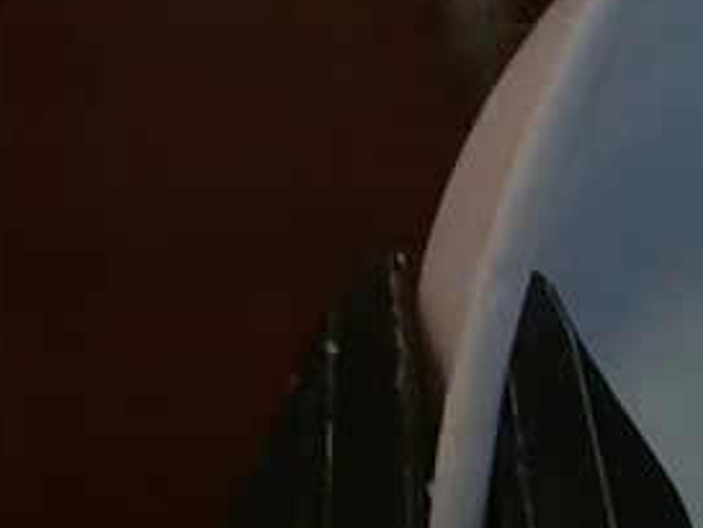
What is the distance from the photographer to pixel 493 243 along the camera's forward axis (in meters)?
0.072

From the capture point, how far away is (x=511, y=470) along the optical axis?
7.3 centimetres

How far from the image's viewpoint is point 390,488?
0.072 m

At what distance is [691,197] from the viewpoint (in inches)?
4.83

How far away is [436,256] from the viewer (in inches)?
3.47

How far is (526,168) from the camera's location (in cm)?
7.0

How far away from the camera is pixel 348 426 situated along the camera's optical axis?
0.076 meters

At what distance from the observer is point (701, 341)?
5.09 inches

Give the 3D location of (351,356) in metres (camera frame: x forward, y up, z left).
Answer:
(0.082, -0.007, 0.000)

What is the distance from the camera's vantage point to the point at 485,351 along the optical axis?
0.074 metres
